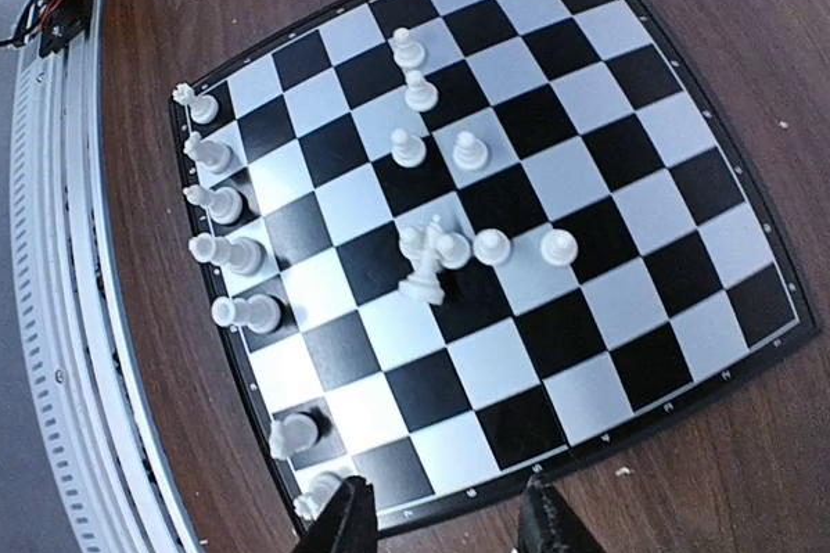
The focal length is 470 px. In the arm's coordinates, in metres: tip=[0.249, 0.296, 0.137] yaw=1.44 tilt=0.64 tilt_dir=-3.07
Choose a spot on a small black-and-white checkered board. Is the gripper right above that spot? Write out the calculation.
Small black-and-white checkered board: pixel (543, 365)
Spot straight below the gripper: (481, 420)
Offset right in the image ≈ 0.028 m
Offset up in the image ≈ 0.024 m
Image right, in the arm's axes = (cos(yaw), sin(yaw)) = (cos(1.44), sin(1.44)) = (0.130, 0.991)
Image up, in the arm's axes = (-sin(yaw), cos(yaw)) = (-0.991, 0.130)
Move = offset right × image right + offset up × image up = 0.028 × (0.130, 0.991) + 0.024 × (-0.991, 0.130) = (-0.020, 0.031) m
New position = tip + move = (0.249, 0.296) + (-0.020, 0.031) = (0.229, 0.327) m
Distance to move = √((-0.020)² + 0.031²) = 0.037 m
Lined up (within 0.02 m)? 0.037 ≥ 0.02, so no
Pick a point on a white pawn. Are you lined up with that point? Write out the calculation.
White pawn: pixel (223, 203)
Spot straight below the gripper: (481, 420)
Offset right in the image ≈ -0.127 m
Offset up in the image ≈ 0.104 m
Image right, in the arm's axes = (cos(yaw), sin(yaw)) = (cos(1.44), sin(1.44)) = (0.130, 0.991)
Image up, in the arm's axes = (-sin(yaw), cos(yaw)) = (-0.991, 0.130)
Move = offset right × image right + offset up × image up = -0.127 × (0.130, 0.991) + 0.104 × (-0.991, 0.130) = (-0.120, -0.112) m
New position = tip + move = (0.249, 0.296) + (-0.120, -0.112) = (0.129, 0.184) m
Distance to move = √((-0.120)² + (-0.112)²) = 0.164 m
Lined up (within 0.02 m)? 0.164 ≥ 0.02, so no
